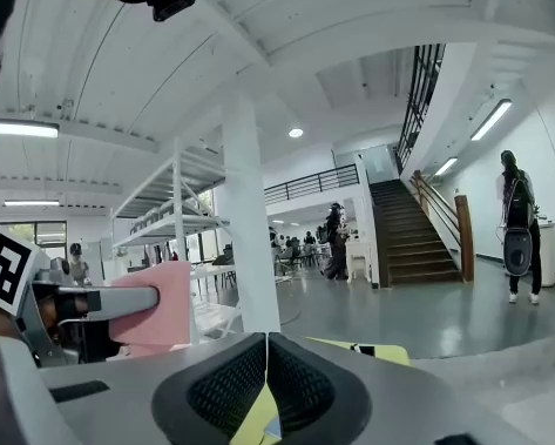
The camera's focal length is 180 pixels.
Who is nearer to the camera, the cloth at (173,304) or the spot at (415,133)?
cloth at (173,304)
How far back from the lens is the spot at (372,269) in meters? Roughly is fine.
2.7
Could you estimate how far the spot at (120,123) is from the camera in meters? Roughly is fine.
1.6
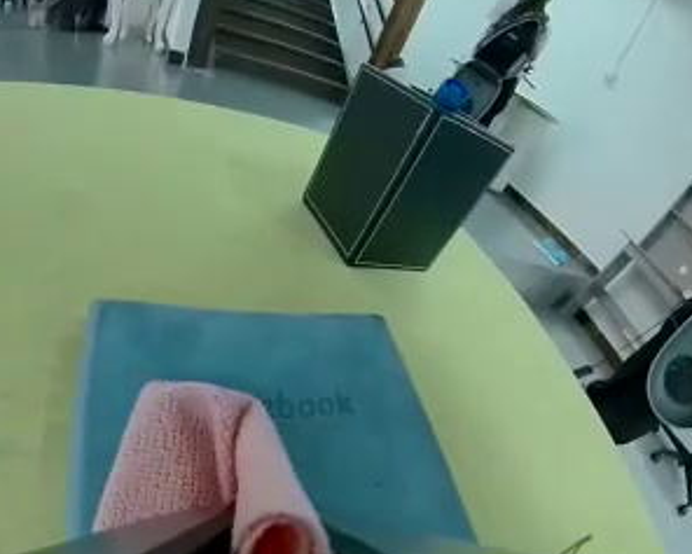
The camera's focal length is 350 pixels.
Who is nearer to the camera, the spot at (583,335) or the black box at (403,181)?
black box at (403,181)
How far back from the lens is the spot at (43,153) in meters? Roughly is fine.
0.2
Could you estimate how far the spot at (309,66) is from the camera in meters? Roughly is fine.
2.8
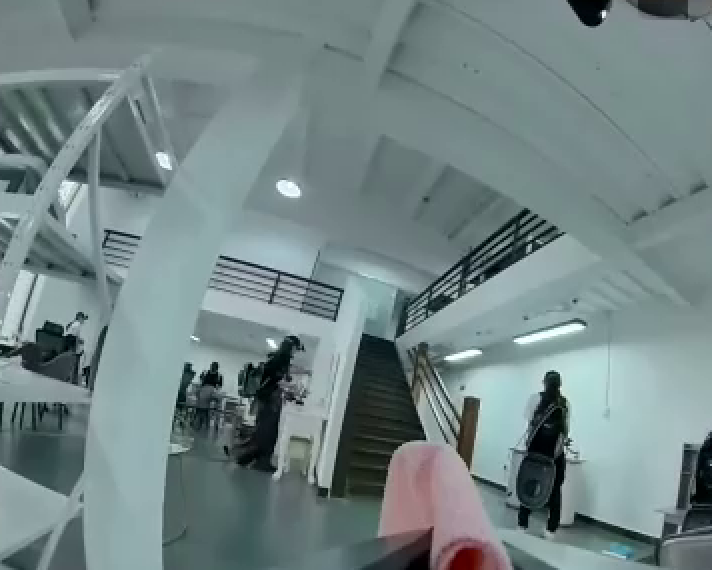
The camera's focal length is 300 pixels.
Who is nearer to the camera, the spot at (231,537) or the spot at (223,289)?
spot at (231,537)
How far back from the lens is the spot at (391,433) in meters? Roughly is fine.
3.7
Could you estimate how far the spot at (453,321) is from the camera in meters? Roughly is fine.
4.3
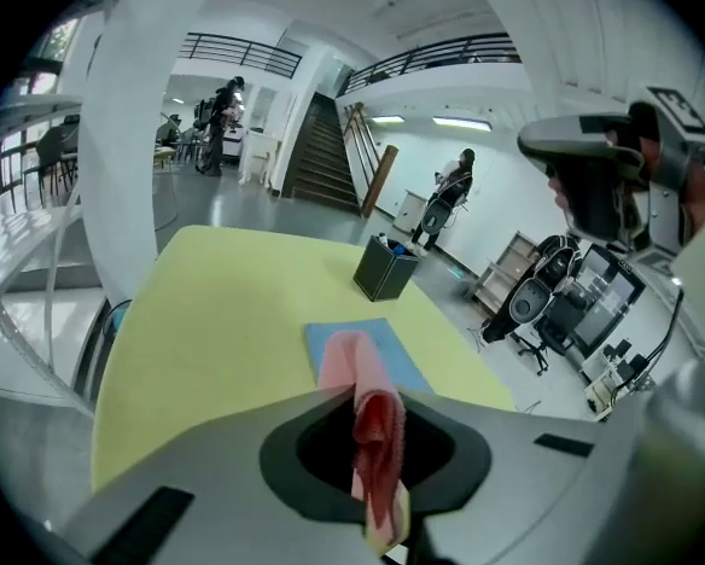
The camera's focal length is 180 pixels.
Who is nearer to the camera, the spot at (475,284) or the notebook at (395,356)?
notebook at (395,356)
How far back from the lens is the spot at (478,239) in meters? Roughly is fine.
2.6
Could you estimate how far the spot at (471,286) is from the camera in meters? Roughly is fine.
2.5
